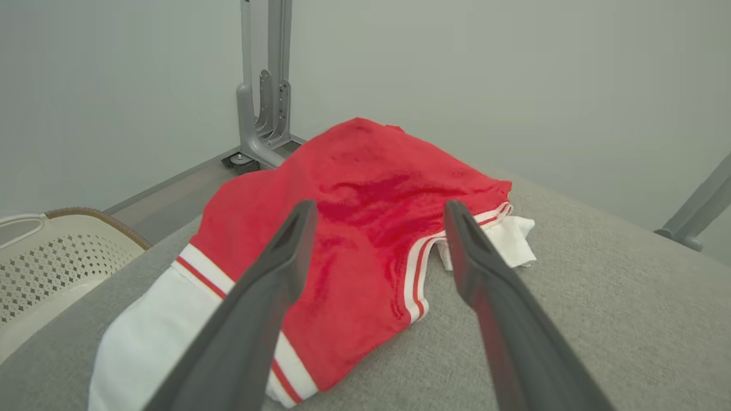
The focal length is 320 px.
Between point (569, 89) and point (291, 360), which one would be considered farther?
point (569, 89)

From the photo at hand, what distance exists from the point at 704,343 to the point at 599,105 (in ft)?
1.230

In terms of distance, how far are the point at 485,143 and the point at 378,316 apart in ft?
1.612

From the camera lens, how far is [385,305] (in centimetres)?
21.1

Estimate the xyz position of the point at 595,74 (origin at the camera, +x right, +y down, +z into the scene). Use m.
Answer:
(0.356, -0.202, 0.467)

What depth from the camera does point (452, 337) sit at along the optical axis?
0.213 meters

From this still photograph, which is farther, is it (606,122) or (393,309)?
(606,122)

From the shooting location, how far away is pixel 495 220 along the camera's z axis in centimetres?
27.1

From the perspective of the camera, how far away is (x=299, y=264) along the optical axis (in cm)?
9.0

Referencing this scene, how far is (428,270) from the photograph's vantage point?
25.3 centimetres

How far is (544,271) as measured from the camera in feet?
0.889

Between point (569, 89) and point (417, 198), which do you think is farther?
point (569, 89)

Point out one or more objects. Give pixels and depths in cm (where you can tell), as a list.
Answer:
- basket [27, 262]
- garment [357, 228]: 24.1 cm

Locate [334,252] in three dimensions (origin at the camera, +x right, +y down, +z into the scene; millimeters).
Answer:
(-22, 32, 222)

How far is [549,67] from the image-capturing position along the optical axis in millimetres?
493

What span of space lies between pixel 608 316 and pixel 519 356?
252 mm

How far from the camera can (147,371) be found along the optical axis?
155mm
